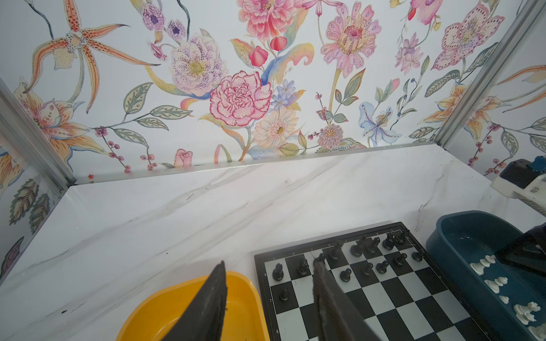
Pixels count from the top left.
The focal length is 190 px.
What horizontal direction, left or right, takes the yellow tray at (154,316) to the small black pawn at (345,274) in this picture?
Right.

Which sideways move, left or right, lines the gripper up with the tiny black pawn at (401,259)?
Right.

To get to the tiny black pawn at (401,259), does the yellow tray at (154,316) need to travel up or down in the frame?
Up.

